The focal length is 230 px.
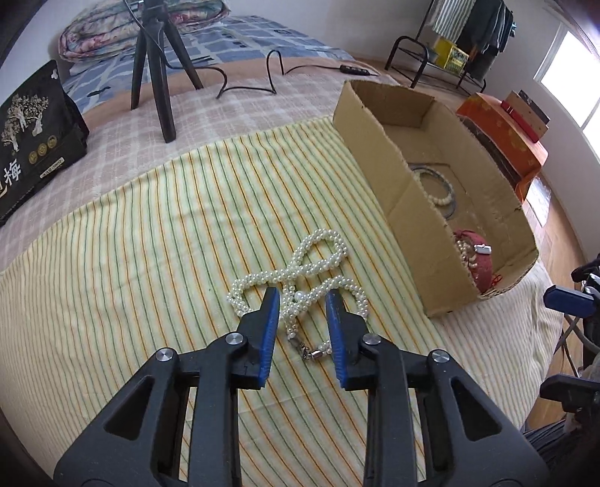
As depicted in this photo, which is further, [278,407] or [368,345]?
[278,407]

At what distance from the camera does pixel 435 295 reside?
6.06 inches

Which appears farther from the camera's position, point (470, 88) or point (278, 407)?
point (470, 88)

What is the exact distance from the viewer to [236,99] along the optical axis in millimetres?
270

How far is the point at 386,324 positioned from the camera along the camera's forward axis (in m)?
0.16

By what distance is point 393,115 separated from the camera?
272mm

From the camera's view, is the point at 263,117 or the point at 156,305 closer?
the point at 156,305

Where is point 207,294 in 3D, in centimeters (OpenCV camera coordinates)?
(-6.5, 4.0, 14.7)

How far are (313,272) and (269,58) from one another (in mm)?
452

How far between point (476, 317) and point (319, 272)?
17.0 cm

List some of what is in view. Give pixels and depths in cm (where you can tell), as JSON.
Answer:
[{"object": "black printed bag", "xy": [29, 139]}, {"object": "white pearl necklace", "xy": [296, 272]}, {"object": "cardboard box", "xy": [378, 145], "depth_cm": 18.5}]

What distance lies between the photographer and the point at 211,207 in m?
0.18

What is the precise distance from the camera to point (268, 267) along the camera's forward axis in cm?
16.5

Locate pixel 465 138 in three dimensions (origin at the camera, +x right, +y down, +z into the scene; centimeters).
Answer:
(22.6, -13.5, 23.6)

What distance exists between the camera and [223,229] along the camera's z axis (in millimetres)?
174

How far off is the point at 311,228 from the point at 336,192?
0.153 feet

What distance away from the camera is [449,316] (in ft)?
0.56

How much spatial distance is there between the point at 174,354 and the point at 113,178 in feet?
0.71
